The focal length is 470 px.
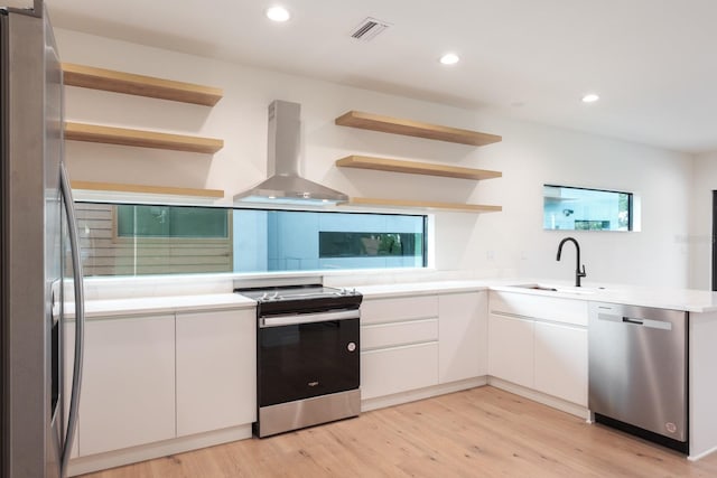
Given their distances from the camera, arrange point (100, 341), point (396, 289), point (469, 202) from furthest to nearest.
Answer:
point (469, 202) > point (396, 289) > point (100, 341)

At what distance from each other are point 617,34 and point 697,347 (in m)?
1.93

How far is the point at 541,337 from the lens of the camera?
347 cm

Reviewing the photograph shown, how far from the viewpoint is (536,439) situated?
114 inches

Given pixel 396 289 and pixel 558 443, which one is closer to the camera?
pixel 558 443

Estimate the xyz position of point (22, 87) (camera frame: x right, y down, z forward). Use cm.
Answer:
(-66, -30, 93)

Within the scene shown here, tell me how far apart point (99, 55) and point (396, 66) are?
1.99 metres

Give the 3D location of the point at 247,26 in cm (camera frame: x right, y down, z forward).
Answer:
(-67, -128, 286)

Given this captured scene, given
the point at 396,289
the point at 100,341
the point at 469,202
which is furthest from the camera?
the point at 469,202

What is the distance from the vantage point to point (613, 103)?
4.42 m

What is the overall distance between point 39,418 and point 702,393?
10.4 ft

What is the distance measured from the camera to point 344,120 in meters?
3.75

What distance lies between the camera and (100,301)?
287 centimetres

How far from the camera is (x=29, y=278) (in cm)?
94

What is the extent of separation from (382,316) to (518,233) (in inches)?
89.2

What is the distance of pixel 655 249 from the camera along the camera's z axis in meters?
6.25

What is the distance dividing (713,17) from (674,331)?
5.96 ft

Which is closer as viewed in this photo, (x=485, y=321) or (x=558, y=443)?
(x=558, y=443)

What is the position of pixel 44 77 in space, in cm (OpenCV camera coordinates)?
(-64, -33, 96)

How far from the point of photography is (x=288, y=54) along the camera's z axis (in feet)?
10.8

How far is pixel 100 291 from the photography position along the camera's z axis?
2.99 m

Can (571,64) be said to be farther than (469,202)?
No

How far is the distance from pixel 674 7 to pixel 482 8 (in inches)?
41.5
